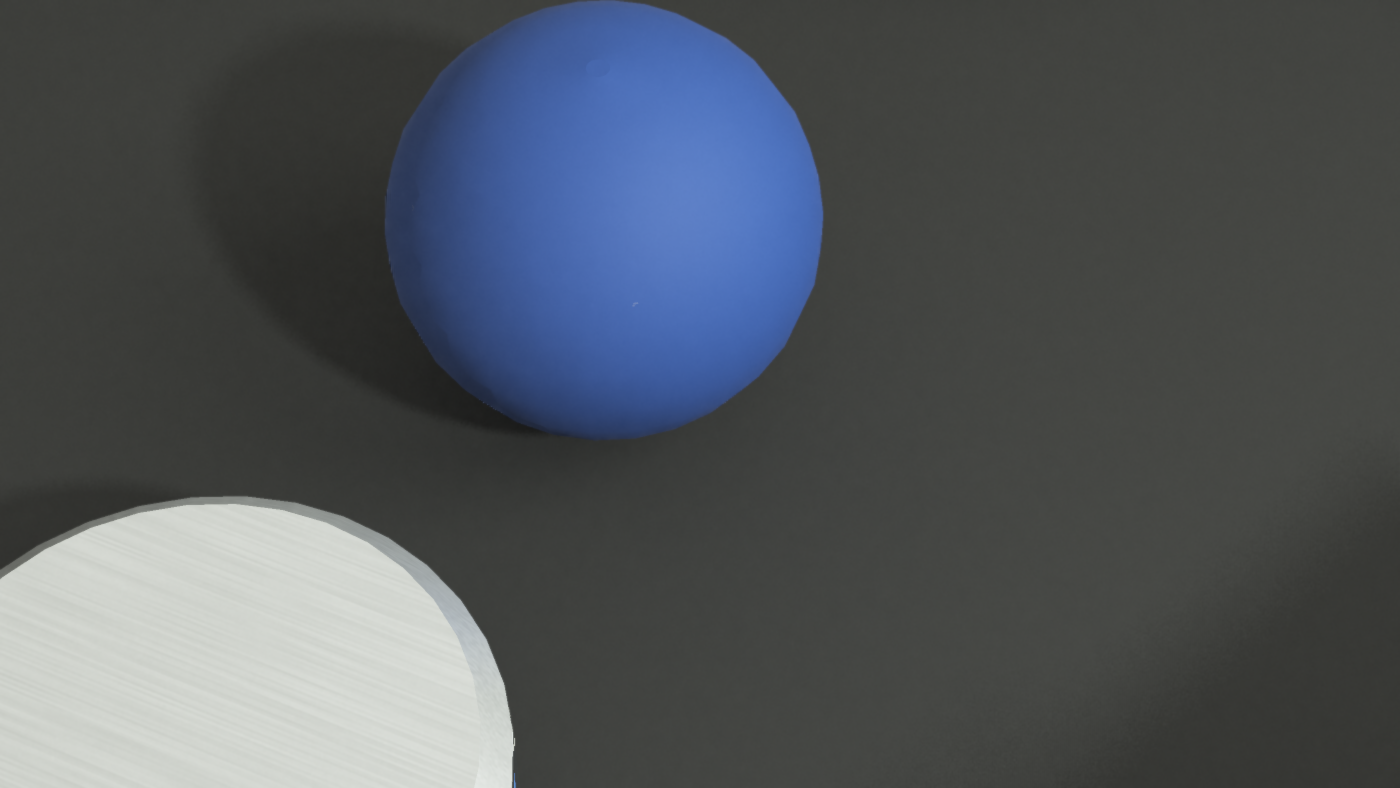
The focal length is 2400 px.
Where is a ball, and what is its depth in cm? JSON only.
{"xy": [603, 220], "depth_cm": 33.4}
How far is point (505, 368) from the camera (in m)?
0.347
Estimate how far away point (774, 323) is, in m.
0.353
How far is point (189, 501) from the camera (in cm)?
33.7
